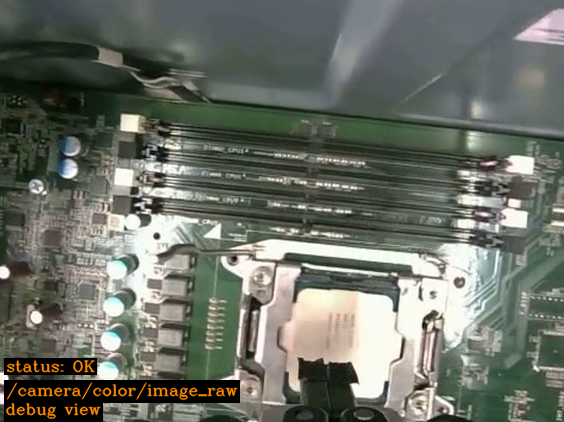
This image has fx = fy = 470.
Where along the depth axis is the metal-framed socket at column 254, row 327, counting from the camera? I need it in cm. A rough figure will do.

19

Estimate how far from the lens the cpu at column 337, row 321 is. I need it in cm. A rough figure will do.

19

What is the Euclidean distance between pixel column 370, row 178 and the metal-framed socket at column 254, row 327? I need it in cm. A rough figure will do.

8

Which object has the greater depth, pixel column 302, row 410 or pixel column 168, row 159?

pixel column 168, row 159

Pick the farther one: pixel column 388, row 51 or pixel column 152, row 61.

pixel column 152, row 61

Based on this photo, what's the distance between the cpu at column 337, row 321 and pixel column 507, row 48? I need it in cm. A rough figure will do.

12

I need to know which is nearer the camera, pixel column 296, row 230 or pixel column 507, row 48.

pixel column 507, row 48

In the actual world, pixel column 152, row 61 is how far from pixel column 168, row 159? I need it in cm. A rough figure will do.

5

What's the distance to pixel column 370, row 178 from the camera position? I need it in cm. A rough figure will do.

19

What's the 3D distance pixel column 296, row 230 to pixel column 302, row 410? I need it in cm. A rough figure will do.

9

